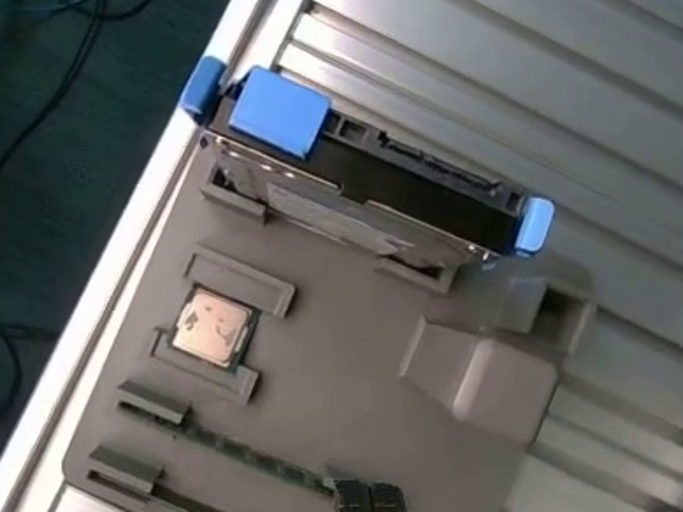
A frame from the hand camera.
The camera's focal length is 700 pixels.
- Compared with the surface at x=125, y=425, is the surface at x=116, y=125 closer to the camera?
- no
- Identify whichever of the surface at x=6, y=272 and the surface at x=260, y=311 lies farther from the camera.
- the surface at x=6, y=272
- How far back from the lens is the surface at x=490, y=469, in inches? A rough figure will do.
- 14 inches
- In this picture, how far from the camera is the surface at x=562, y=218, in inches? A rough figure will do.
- 15 inches
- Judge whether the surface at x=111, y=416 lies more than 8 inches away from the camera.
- yes
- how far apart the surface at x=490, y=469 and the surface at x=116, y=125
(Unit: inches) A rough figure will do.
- 40 inches
